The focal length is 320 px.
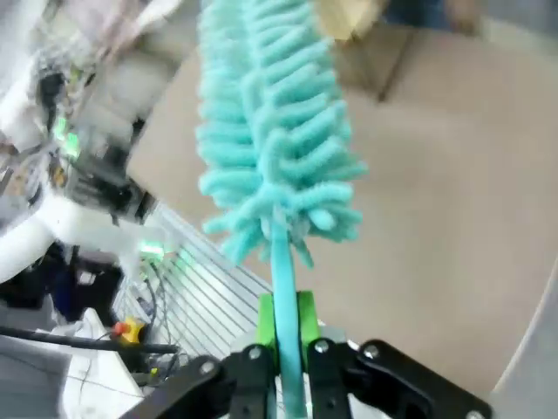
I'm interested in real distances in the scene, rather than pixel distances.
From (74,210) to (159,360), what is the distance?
47.0 centimetres

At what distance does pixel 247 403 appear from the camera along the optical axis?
0.275 feet

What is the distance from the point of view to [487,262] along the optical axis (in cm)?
37.9

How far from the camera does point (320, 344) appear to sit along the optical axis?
0.11 metres

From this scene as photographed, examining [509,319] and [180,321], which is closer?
[509,319]

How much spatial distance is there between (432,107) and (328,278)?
0.36 meters

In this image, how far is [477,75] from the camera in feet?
1.45

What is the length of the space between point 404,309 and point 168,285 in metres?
0.67

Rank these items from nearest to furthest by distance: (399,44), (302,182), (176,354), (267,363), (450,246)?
(267,363), (302,182), (450,246), (399,44), (176,354)

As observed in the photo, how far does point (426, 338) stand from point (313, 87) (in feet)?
1.35

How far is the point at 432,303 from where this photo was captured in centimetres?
42.0

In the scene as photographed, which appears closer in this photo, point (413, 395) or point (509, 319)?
point (413, 395)

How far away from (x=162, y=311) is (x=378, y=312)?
63.1cm

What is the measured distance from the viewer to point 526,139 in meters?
0.37

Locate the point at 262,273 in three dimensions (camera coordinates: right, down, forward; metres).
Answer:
(-0.022, 0.113, 0.654)

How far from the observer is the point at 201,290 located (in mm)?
785

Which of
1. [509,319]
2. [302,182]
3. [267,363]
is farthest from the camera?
[509,319]

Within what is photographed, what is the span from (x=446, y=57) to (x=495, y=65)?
103 mm

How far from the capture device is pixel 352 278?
0.52m

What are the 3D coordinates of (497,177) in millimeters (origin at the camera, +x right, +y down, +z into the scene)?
(337, -63, 394)

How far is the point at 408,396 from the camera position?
83 mm

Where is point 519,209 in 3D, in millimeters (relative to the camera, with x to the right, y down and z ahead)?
(354, -15, 362)

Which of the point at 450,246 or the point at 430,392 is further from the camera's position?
the point at 450,246
